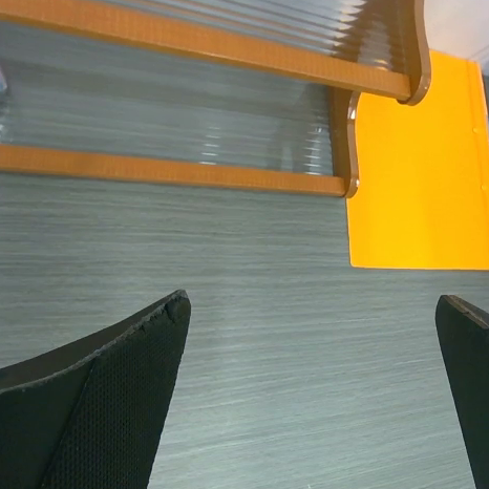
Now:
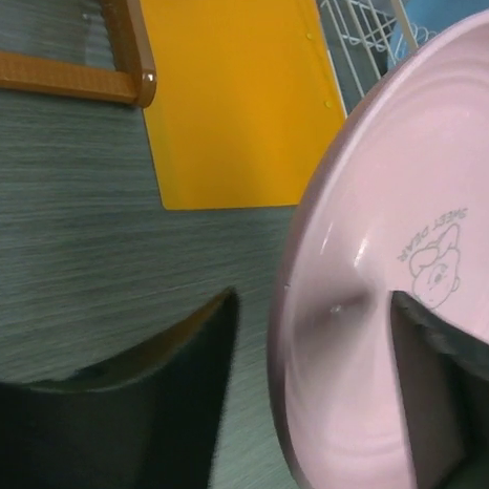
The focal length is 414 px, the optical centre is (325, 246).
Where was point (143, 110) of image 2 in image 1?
[346, 199]
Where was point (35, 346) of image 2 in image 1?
[272, 343]
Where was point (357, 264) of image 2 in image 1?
hidden
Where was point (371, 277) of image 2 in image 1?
hidden
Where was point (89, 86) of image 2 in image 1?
[319, 188]
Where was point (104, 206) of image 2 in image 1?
[316, 261]
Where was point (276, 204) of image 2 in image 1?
[429, 267]
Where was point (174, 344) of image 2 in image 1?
on the gripper
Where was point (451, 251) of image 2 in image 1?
out of view
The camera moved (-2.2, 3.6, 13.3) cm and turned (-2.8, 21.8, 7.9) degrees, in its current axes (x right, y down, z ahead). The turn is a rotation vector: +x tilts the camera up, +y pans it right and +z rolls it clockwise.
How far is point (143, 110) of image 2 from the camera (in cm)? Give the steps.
Match in image 1: (346, 199)
Lens distortion: small
With the camera's turn undone = (346, 199) rotated by (2.8, -21.8, -7.9) degrees = (174, 184)
Disparity in y = 184 − 110 = 74 px
Pixels from centre = 184 − 246 = -62 px
Depth = (focal length × move down − pixels from centre × move ahead) ÷ disparity = (414 × 3.6 − (-62) × 13.3) ÷ 74 = (1490.4 − (-824.6)) ÷ 74 = 2315 ÷ 74 = 31.3 cm
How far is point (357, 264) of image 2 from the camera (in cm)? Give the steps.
Match in image 1: hidden, so can't triangulate
Estimated depth ≈ 14.3 cm
